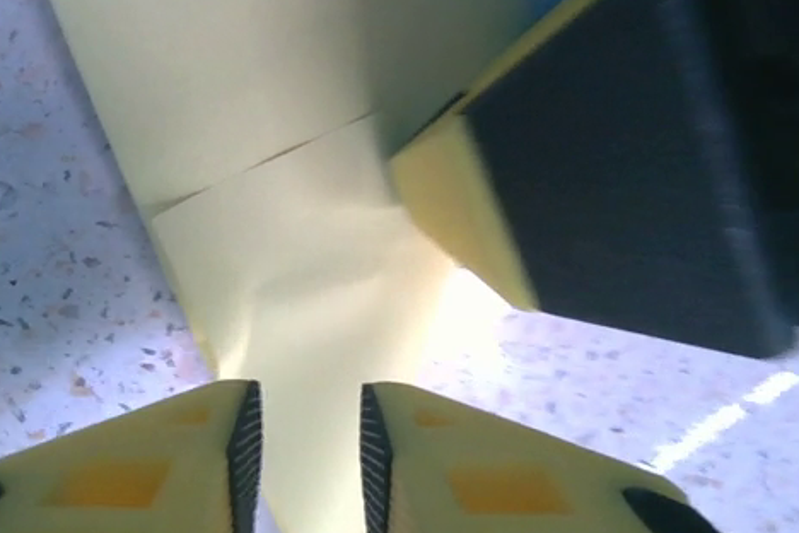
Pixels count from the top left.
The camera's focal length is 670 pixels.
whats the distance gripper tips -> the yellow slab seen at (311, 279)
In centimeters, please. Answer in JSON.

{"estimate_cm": 4.8}

